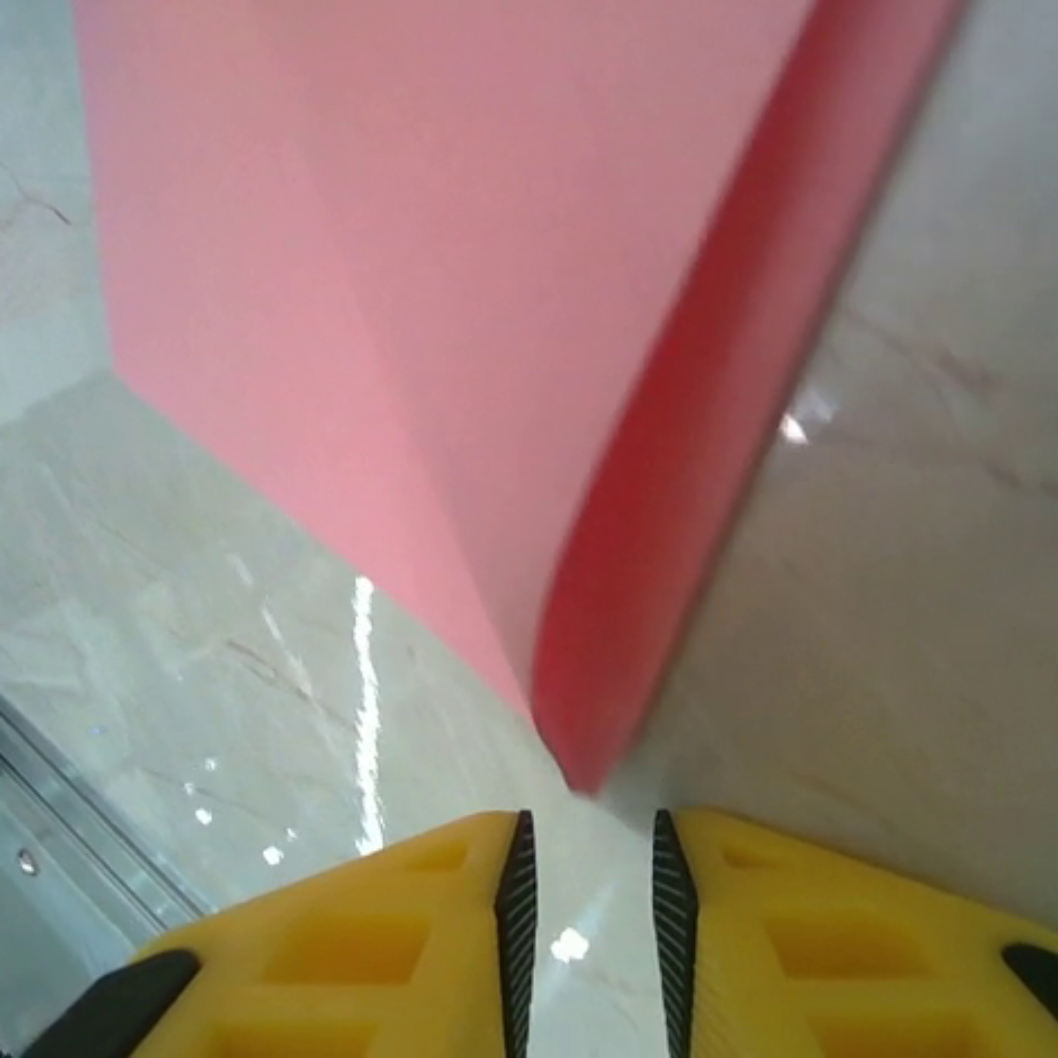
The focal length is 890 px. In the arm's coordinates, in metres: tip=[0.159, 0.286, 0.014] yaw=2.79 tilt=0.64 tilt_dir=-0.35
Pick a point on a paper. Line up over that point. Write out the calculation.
Paper: pixel (458, 316)
Spot straight below the gripper: (630, 815)
Gap right in the image ≈ -0.018 m
Gap up in the image ≈ 0.053 m
Image right, in the arm's axes = (cos(yaw), sin(yaw)) = (cos(2.79), sin(2.79)) = (-0.939, 0.344)
Image up, in the arm's axes = (-sin(yaw), cos(yaw)) = (-0.344, -0.939)
Move = gap right * image right + gap up * image up = -0.018 * (-0.939, 0.344) + 0.053 * (-0.344, -0.939) = (-0.001, -0.056) m
Target = tip + move = (0.159, 0.286) + (-0.001, -0.056) = (0.158, 0.230) m
Length of the move = sqrt((-0.001)^2 + (-0.056)^2) = 0.056 m
Lined up before moving (within 0.02 m)? 0.056 >= 0.02, so no
